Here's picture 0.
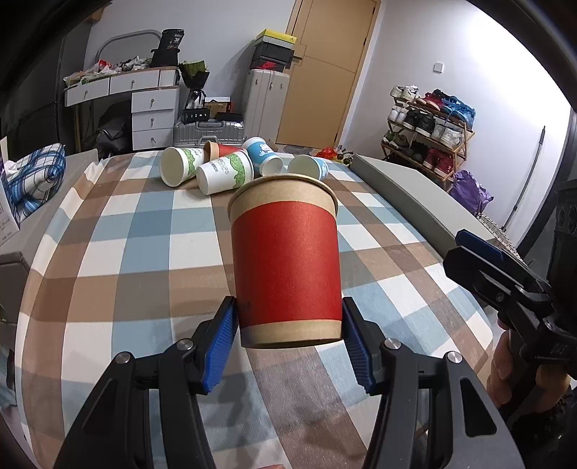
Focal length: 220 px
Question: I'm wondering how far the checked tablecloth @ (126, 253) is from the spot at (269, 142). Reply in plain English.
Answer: The distance is about 162.0 centimeters.

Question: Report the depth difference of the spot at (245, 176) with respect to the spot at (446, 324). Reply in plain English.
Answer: Approximately 10.8 centimeters.

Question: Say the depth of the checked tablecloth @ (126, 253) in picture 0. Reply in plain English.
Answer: Maybe 21.7 centimeters.

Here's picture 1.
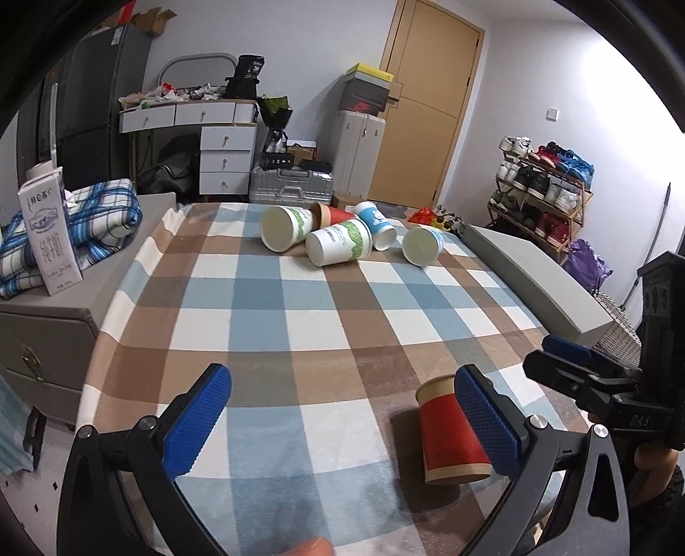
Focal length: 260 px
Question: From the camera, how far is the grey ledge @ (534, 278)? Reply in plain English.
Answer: Estimated at 45.5 centimeters.

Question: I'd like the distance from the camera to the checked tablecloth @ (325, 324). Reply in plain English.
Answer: Roughly 29.8 centimeters from the viewpoint.

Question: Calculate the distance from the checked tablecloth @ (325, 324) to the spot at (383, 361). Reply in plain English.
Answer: Roughly 7.8 centimeters in a straight line.

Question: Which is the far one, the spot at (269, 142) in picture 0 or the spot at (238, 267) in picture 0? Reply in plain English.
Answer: The spot at (269, 142) in picture 0 is further away.

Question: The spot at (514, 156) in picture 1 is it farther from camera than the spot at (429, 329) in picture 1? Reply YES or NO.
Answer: YES

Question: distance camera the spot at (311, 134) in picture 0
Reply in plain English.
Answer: Somewhere near 216.3 centimeters.

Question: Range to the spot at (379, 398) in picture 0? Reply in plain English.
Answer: The spot at (379, 398) in picture 0 sits about 15.9 centimeters away.

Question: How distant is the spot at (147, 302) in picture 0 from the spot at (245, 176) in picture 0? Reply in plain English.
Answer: The distance is about 25.1 centimeters.

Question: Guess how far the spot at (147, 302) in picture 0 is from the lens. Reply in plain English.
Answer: It's about 18.2 centimeters away.

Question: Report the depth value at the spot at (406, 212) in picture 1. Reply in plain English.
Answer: I'd say 223.3 centimeters.

